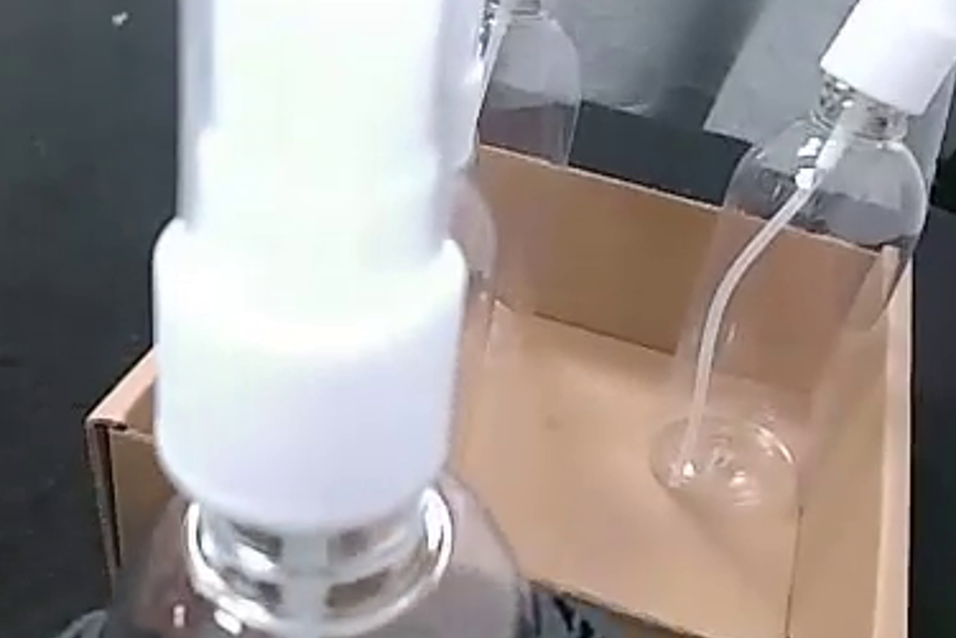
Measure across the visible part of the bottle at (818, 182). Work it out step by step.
Physical span ≈ 3.9 cm
Endpoints: (746, 156), (923, 220)
Apparent span = √((923 − 746)² + (220 − 156)²) = 188 px
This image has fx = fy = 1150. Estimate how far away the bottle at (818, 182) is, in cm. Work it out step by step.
Distance from the camera = focal length × physical span / apparent span = 1150 × 3.9 / 188 = 23.9 cm
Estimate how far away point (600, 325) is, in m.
0.332
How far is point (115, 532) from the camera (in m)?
0.248
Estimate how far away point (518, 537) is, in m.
0.274
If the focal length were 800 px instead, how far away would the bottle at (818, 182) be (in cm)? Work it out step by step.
Distance from the camera = focal length × physical span / apparent span = 800 × 3.9 / 188 = 16.6 cm
